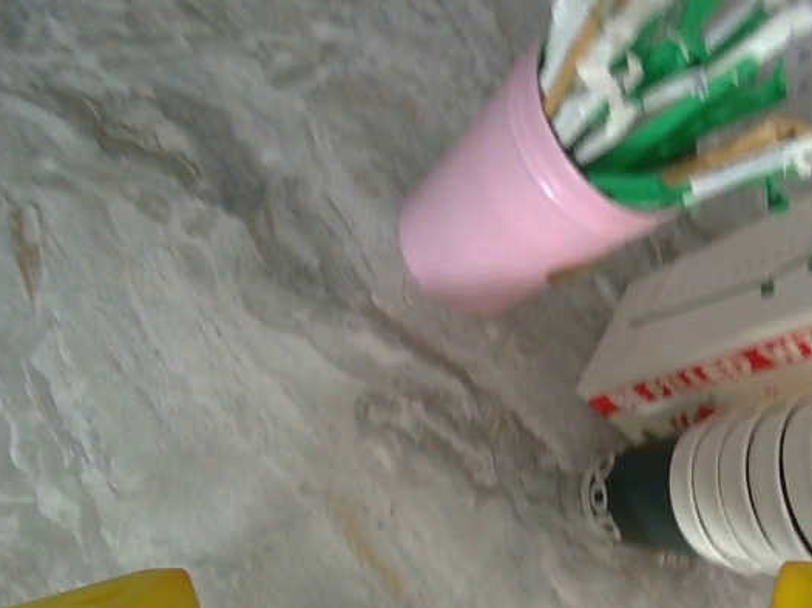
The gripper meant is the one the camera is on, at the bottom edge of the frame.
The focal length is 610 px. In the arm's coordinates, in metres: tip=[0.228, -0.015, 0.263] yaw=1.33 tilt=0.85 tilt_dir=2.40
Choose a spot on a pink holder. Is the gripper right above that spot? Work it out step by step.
Pink holder: at (504, 216)
Spot straight below the gripper: (241, 559)
Offset right in the picture ≈ 0.096 m
Offset up in the picture ≈ 0.168 m
Picture right, in the arm's axes = (cos(yaw), sin(yaw)) = (cos(1.33), sin(1.33)) = (0.238, 0.971)
Picture up, in the arm's axes = (-sin(yaw), cos(yaw)) = (-0.971, 0.238)
Move = offset right · picture right + offset up · picture up = 0.096 · (0.238, 0.971) + 0.168 · (-0.971, 0.238) = (-0.140, 0.133) m
New position = tip + move = (0.228, -0.015) + (-0.140, 0.133) = (0.088, 0.118) m
Length of the move = √((-0.140)² + 0.133²) = 0.193 m
Lined up (within 0.02 m)? 0.193 ≥ 0.02, so no
